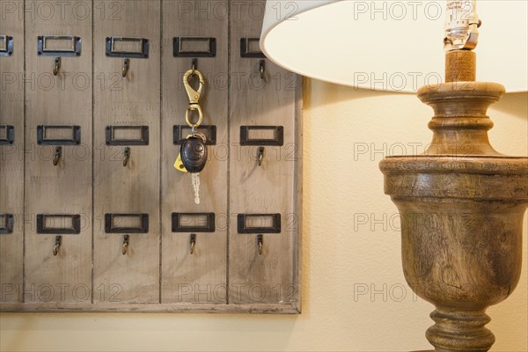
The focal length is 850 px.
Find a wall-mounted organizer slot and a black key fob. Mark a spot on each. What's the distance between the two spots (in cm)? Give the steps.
Wall-mounted organizer slot: at (259, 223), depth ≈ 122.2 cm
Black key fob: at (194, 154), depth ≈ 115.5 cm
Gap across the image ≈ 13.1 cm
Depth gap = 122.2 − 115.5 = 6.7 cm
Total distance = √(gap across the image² + depth gap²) = √(13.1² + 6.7²) = 14.7 cm
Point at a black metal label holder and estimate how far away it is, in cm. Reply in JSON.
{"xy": [57, 229], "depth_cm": 122.2}
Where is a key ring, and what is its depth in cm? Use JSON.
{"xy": [194, 98], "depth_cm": 120.1}
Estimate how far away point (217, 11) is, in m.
1.22
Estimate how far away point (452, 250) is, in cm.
93.4
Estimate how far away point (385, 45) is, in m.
1.13
